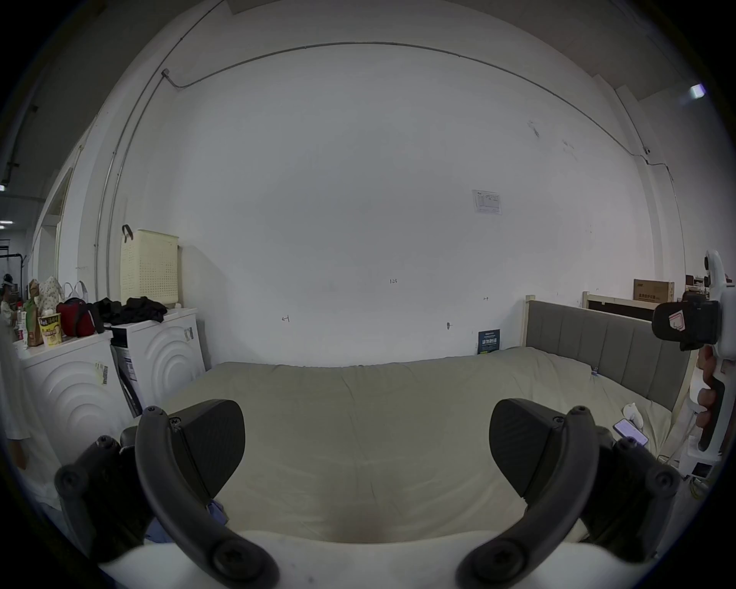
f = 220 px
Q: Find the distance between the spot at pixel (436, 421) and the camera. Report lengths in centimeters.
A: 63.8 centimeters
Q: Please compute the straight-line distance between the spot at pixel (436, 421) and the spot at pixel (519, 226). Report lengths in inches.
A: 54.5 inches
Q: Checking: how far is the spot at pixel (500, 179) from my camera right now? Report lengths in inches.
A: 48.3 inches
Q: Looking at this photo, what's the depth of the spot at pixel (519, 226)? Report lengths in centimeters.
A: 125.3 centimeters
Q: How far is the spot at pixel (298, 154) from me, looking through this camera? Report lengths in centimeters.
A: 117.3 centimeters
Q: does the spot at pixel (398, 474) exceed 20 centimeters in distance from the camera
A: Yes
